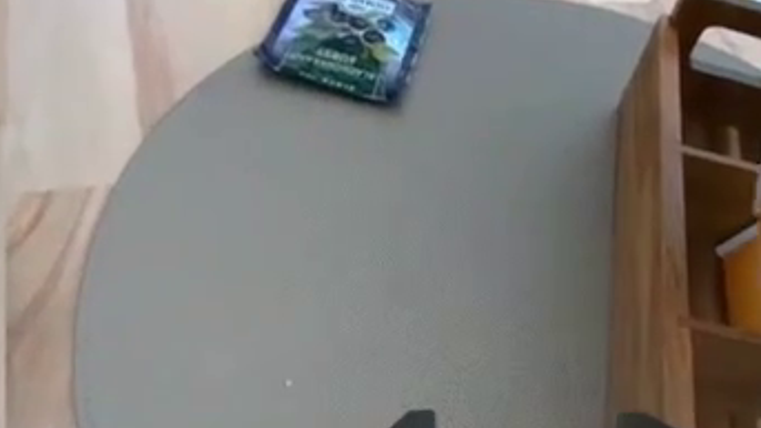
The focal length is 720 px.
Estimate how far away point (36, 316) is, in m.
0.226
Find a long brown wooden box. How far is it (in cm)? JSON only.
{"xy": [711, 378], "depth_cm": 22.9}
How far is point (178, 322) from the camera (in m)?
0.234
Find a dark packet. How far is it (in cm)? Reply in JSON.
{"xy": [342, 45], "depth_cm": 31.6}
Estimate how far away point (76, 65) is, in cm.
28.9
